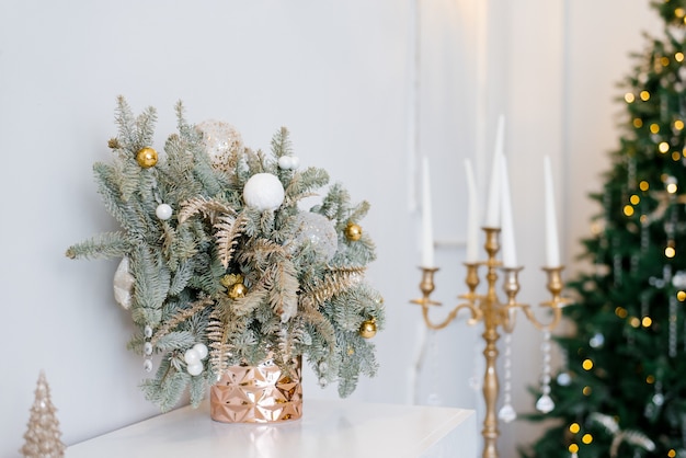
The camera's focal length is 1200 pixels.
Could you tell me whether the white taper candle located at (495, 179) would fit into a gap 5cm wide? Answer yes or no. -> Yes
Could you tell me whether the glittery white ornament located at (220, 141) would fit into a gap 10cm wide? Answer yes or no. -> Yes
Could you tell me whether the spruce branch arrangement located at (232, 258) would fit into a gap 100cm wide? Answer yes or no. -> Yes
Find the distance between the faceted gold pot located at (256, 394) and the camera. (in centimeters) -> 177.1
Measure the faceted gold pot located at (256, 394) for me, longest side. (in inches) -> 5.4
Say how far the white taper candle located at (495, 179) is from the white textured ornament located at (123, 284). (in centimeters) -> 118.3
